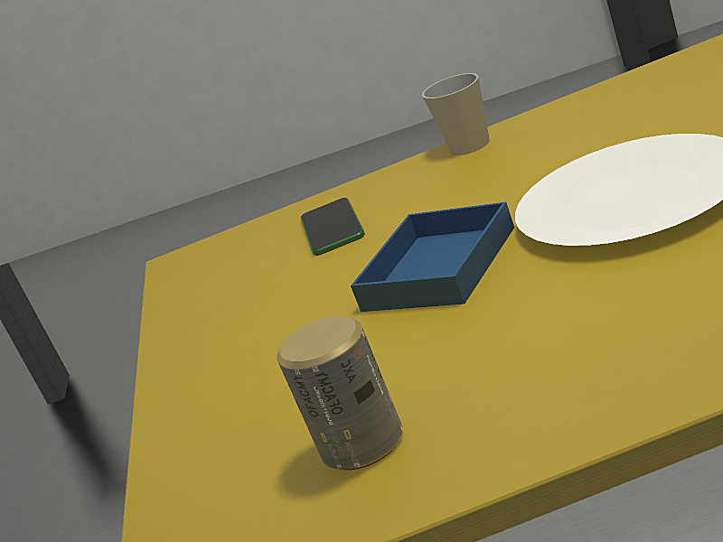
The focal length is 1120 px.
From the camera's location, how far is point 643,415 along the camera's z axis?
852 mm

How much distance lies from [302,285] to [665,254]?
426 millimetres

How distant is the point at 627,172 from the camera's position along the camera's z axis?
4.076 ft

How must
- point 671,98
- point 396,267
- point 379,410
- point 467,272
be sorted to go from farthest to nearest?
point 671,98
point 396,267
point 467,272
point 379,410

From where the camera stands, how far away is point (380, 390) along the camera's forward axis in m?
0.913

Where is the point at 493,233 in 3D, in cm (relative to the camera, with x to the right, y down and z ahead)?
(14.0, -4.0, 118.2)

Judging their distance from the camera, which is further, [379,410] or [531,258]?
[531,258]

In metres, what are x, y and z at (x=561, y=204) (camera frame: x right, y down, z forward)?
(0.219, -0.073, 1.222)

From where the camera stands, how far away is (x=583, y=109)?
147.4 cm

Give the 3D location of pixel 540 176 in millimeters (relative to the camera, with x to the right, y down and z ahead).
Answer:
(213, -112, 1327)

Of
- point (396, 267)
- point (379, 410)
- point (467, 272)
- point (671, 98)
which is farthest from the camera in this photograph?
point (671, 98)

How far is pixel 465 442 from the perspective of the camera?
0.903 meters

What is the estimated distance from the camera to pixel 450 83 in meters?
1.501

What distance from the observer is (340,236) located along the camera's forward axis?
1.359 metres

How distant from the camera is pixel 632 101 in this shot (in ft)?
4.719

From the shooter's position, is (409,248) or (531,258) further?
(409,248)

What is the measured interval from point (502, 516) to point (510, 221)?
0.458 metres

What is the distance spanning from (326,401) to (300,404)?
0.028m

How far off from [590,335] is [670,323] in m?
0.069

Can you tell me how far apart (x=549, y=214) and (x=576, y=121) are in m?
0.286

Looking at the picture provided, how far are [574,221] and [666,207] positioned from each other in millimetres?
97

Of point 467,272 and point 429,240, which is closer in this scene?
point 467,272

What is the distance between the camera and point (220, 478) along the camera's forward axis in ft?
3.228
